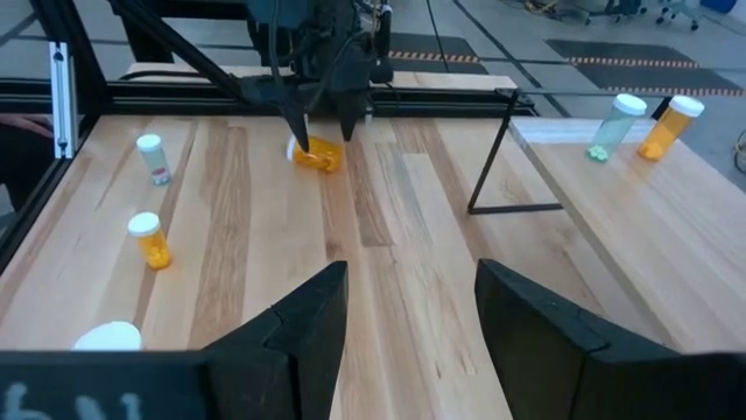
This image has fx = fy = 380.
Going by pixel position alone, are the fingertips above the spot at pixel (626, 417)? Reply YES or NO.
YES
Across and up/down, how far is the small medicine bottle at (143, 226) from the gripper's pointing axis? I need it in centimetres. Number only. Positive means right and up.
-23.5, -8.4
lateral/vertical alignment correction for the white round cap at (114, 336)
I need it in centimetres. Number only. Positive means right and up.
-20.6, -12.8
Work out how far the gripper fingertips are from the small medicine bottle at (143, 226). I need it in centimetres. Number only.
34.2
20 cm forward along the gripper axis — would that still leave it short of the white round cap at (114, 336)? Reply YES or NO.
NO
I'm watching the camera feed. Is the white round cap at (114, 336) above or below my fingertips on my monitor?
below
